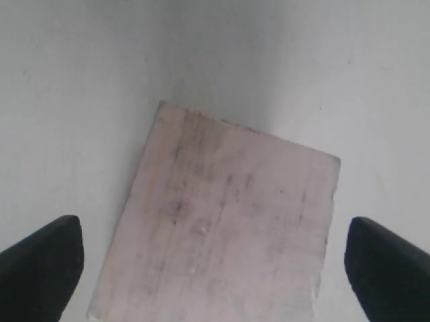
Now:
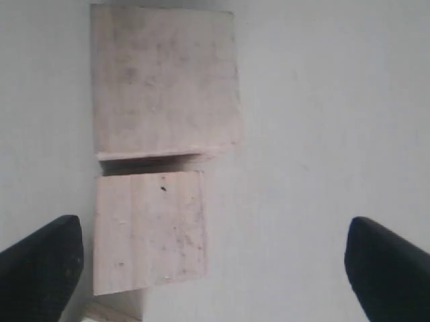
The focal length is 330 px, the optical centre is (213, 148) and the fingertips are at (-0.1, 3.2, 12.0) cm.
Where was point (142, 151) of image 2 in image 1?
out of view
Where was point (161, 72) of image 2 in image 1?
[220, 218]
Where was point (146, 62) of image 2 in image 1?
[205, 198]
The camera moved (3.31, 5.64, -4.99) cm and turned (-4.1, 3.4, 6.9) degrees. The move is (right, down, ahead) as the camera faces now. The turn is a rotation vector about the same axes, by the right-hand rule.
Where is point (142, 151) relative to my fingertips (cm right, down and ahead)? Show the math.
In image 1: out of view, so can't triangulate
Depth: about 16.8 cm
Right of the camera = (x - centre x) * depth / focal length = (142 - 213) * 16.8 / 330 = -3.6 cm
Down from the camera = (y - centre y) * depth / focal length = (151 - 148) * 16.8 / 330 = 0.2 cm
From the fingertips = (right, down, depth) - fingertips = (-3.6, 0.2, 16.8) - (-0.1, 3.2, 12.0) = (-3.5, -3.0, 4.8) cm
Would closing now pinch that exact spot? no
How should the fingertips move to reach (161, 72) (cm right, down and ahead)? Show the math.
In image 1: (220, 218)
Lens distortion: small
Corrected for the turn = (220, 218) rotated by (4.1, -3.4, -6.9) degrees = (207, 194)
Parallax in y = 194 - 72 = 122 px
Pixels from centre = 194 - 148 = 46 px
Depth = (focal length * move down - pixels from centre * move ahead) / parallax = (330 * 5.64 - 46 * (-4.99)) / 122 = (1861.2 - (-229.54)) / 122 = 2090.74 / 122 = 17.1 cm
Right of the camera = (x - centre x) * depth / focal length = (161 - 213) * 17.1 / 330 = -2.7 cm
Down from the camera = (y - centre y) * depth / focal length = (72 - 148) * 17.1 / 330 = -3.9 cm
From the fingertips = (right, down, depth) - fingertips = (-2.7, -3.9, 17.1) - (-0.1, 3.2, 12.0) = (-2.6, -7.1, 5.1) cm
Would closing now pinch that exact spot? no
